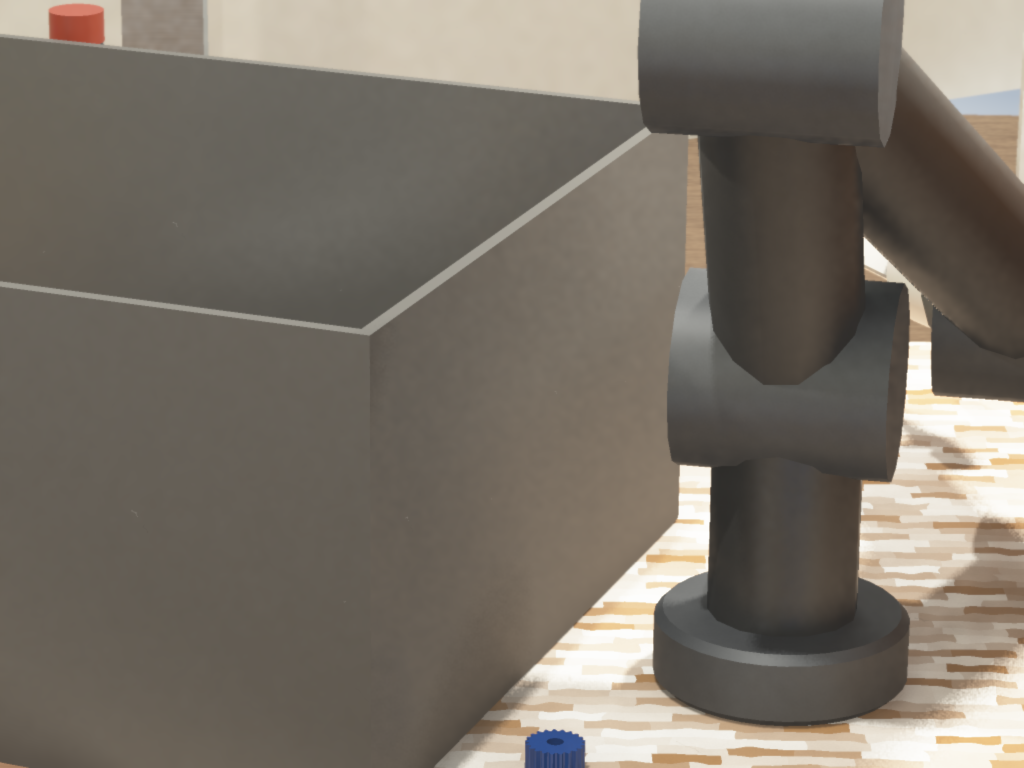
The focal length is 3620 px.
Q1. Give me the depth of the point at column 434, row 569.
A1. The distance between the lens and the point at column 434, row 569 is 1.56 m.

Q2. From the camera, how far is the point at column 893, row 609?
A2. The camera sees the point at column 893, row 609 at a depth of 1.68 m.

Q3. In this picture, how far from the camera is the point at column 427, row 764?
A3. From the lens, the point at column 427, row 764 is about 1.58 m away.

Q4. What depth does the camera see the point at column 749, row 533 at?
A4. The picture puts the point at column 749, row 533 at a depth of 1.63 m.

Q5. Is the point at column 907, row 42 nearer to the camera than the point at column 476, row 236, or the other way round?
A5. Between the point at column 476, row 236 and the point at column 907, row 42, the one closer to the camera is the point at column 476, row 236.

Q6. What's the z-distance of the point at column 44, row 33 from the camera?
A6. The distance between the camera and the point at column 44, row 33 comes out to 5.36 m.

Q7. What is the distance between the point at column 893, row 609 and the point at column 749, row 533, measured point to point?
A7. A string stretched from the point at column 893, row 609 to the point at column 749, row 533 would measure 0.09 m.

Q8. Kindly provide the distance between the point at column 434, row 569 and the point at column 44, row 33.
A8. The point at column 44, row 33 lies at a distance from the point at column 434, row 569 of about 3.91 m.

